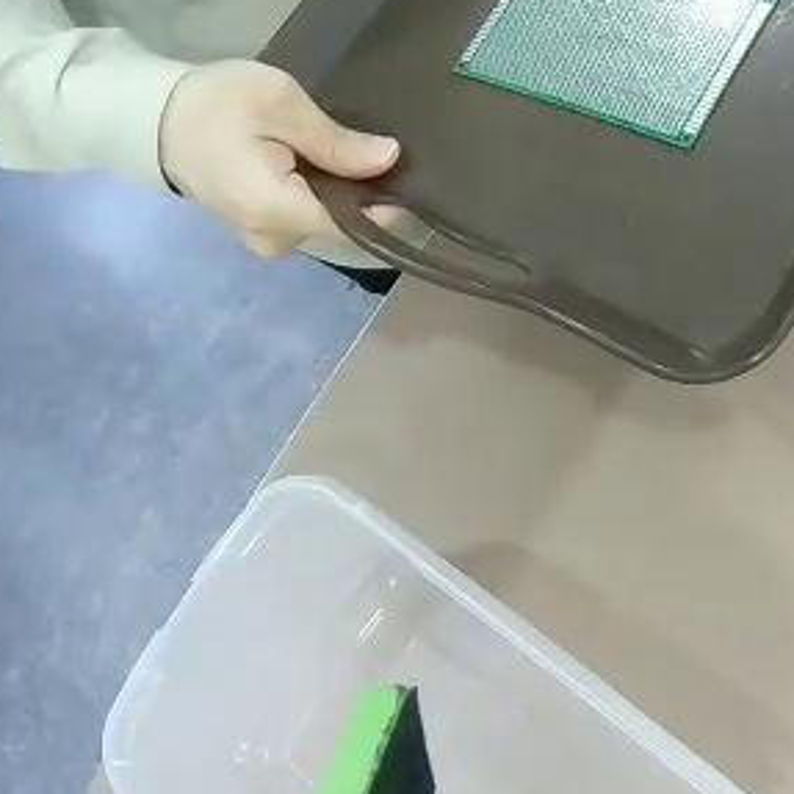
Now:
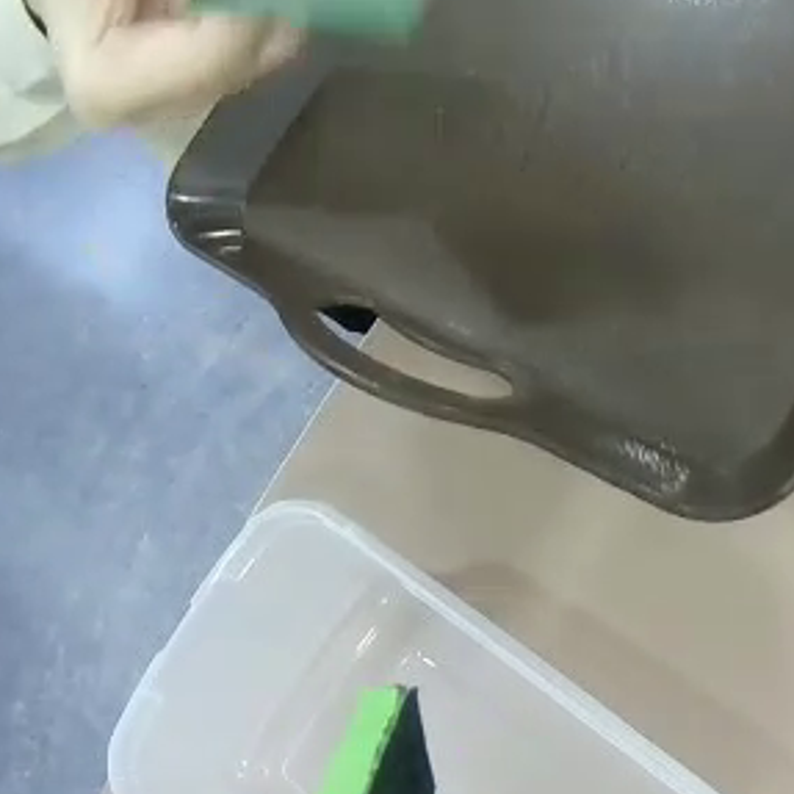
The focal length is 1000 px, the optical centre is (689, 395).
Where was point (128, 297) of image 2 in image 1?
[134, 269]
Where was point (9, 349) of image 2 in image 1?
[13, 320]
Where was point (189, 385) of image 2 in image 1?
[194, 359]
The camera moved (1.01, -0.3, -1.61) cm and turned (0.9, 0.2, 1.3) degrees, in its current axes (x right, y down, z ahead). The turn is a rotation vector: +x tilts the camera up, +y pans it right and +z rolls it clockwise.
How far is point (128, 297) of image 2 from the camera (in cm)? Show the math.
Same point in image 1: (134, 269)
Lens distortion: too large to triangulate
Estimated depth: about 170.5 cm
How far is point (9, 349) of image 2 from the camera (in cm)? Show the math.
Same point in image 1: (13, 320)
Lens distortion: too large to triangulate
Estimated depth: about 172.0 cm
